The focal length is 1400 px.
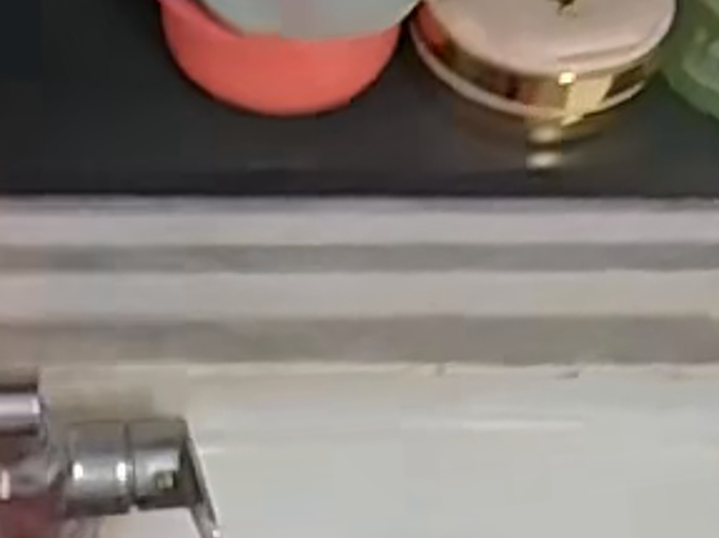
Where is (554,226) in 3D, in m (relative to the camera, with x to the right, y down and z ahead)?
(0.087, -0.019, 0.637)

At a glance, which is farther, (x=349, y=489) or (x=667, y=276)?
(x=349, y=489)

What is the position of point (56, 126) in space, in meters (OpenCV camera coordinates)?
(-0.103, -0.048, 0.471)

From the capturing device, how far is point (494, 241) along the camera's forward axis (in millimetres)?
639

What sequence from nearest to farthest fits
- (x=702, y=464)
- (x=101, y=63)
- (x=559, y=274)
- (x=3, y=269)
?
(x=101, y=63) → (x=3, y=269) → (x=559, y=274) → (x=702, y=464)

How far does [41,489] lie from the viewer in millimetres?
555

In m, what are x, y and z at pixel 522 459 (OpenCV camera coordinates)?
(0.093, 0.110, 0.814)

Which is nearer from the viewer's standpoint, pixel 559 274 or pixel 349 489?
pixel 559 274

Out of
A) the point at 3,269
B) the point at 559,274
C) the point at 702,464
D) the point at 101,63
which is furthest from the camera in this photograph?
the point at 702,464

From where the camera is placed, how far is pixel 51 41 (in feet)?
1.474

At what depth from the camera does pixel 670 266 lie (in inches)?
25.17

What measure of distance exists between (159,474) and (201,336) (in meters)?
0.096

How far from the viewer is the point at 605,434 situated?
0.792 metres

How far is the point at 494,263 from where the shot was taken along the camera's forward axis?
648 mm

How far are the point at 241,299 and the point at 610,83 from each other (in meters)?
0.273

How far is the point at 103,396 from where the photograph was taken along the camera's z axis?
654 mm

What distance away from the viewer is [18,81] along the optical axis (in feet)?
1.498

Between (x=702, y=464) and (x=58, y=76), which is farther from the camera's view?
(x=702, y=464)

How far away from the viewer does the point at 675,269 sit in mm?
641

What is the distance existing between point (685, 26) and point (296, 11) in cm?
11.8

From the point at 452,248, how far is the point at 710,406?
207 millimetres

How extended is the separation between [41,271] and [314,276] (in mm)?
128

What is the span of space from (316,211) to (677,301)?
17.4 cm
